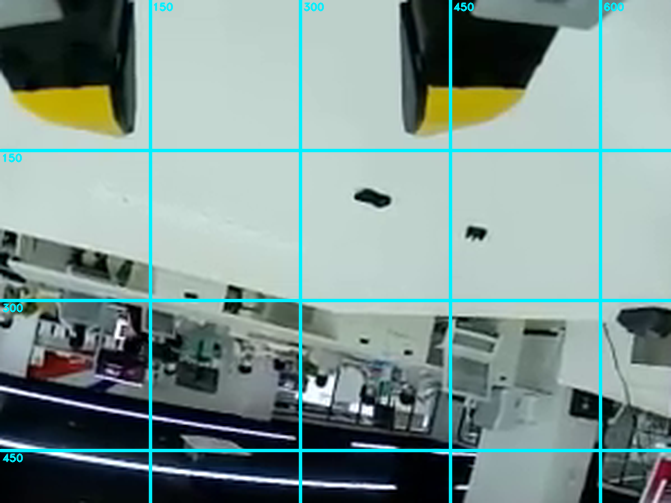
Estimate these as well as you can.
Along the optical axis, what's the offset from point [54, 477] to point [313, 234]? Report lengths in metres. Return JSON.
{"estimate_m": -2.98}
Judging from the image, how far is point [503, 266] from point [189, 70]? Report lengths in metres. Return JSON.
{"estimate_m": 0.44}
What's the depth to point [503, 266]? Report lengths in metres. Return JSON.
{"estimate_m": 0.57}
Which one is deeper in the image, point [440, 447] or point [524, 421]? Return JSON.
{"estimate": "point [440, 447]"}
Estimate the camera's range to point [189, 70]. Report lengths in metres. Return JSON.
{"estimate_m": 0.28}
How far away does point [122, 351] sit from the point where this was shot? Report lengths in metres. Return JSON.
{"estimate_m": 4.60}
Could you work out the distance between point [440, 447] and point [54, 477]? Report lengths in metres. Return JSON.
{"estimate_m": 4.39}
